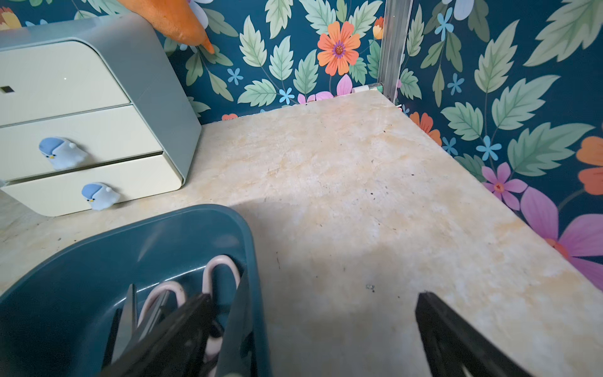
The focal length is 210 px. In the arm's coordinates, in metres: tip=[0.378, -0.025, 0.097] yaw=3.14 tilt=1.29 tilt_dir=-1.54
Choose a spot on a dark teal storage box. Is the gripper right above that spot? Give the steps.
Dark teal storage box: pixel (59, 305)
Going straight down, the gripper lands at: (321, 351)
Offset right in the picture: about -0.188 m
Offset up in the picture: about 0.021 m
Picture right, in the arm's axes = (cos(yaw), sin(yaw)) = (cos(3.14), sin(3.14)) = (-1.000, 0.002)
Picture up, in the arm's axes = (-sin(yaw), cos(yaw)) = (-0.002, -1.000)
Move = offset right * picture right + offset up * picture up = -0.188 * (-1.000, 0.002) + 0.021 * (-0.002, -1.000) = (0.188, -0.021) m
Goal = tip + move = (0.378, -0.025) + (0.188, -0.021) = (0.566, -0.046) m
Distance to move = sqrt(0.188^2 + (-0.021)^2) = 0.189 m
Lined up (within 0.02 m)? 0.189 >= 0.02, so no
